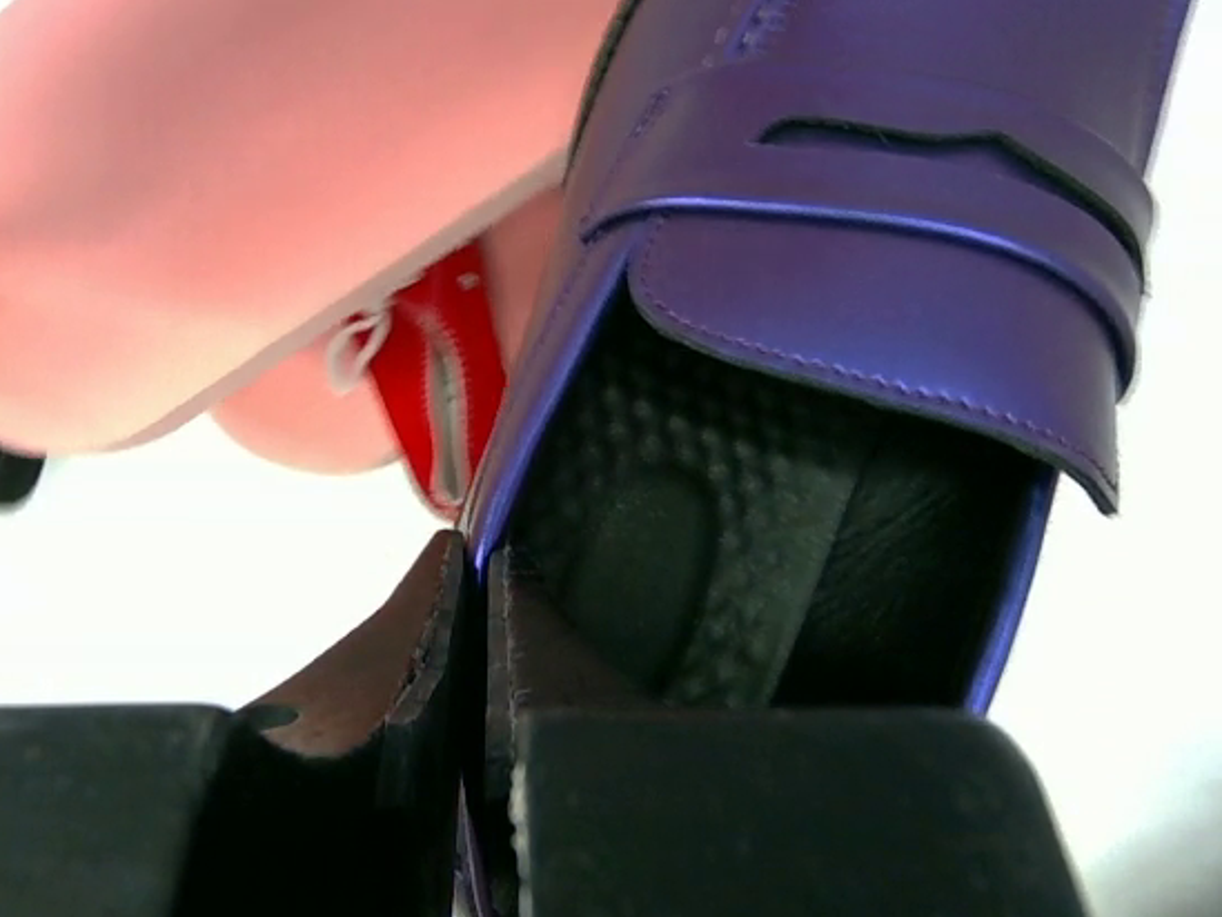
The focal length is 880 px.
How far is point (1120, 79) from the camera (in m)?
0.141
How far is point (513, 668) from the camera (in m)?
0.086
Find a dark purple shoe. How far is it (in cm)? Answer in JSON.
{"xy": [833, 339], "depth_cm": 11.8}
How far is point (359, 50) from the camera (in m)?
0.273
